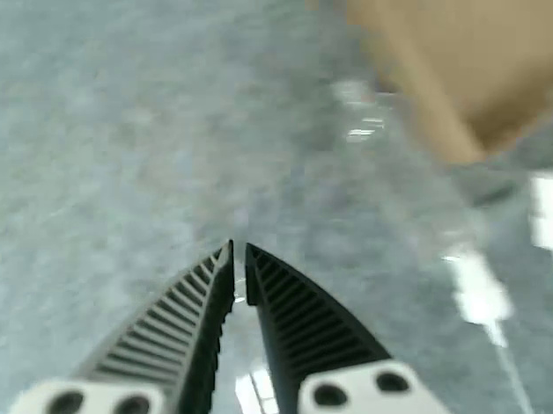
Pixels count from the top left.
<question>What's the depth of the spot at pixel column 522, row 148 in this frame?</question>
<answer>21.5 cm.</answer>
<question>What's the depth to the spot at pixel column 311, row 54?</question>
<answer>22.9 cm.</answer>
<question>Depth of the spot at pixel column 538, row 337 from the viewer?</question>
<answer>21.7 cm.</answer>
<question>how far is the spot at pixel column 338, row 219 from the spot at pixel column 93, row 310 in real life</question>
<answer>16.7 cm.</answer>
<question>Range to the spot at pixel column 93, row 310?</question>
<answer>25.6 cm.</answer>
